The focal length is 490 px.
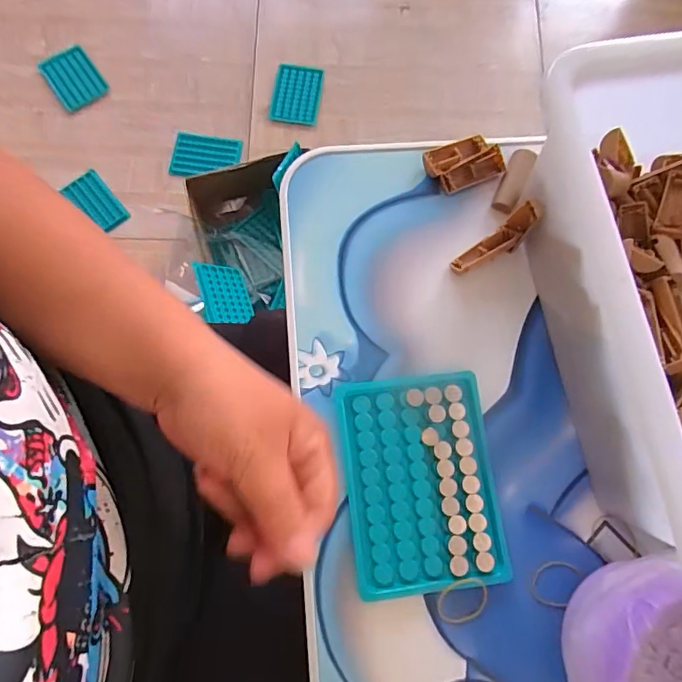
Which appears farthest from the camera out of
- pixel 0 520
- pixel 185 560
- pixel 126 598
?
pixel 185 560

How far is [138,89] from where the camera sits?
3.325ft

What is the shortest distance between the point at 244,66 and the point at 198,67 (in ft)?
0.31

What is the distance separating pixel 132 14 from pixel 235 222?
53.2 centimetres

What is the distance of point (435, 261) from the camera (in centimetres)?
35.5

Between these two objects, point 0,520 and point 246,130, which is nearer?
point 0,520

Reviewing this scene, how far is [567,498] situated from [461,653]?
0.387 ft

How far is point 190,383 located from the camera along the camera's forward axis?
231mm

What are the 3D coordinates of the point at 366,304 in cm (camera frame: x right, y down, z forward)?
(1.8, -2.6, 34.5)

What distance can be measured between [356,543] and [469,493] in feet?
0.25

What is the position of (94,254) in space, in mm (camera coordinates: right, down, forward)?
(-133, -47, 262)

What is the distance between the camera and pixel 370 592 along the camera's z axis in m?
0.29

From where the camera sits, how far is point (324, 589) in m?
0.30

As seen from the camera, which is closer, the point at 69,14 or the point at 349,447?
the point at 349,447

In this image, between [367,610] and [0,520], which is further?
[367,610]

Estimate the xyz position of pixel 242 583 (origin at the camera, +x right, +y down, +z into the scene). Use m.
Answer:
(-0.067, 0.165, 0.330)

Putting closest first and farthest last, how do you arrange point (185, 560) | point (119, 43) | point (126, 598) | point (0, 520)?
point (0, 520), point (126, 598), point (185, 560), point (119, 43)

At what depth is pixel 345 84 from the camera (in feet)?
3.35

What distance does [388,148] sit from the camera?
37.1 cm

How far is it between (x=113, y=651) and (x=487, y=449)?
0.25m

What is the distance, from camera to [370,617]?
297 mm

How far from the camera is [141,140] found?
0.94 meters

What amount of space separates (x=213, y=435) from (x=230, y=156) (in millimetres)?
846
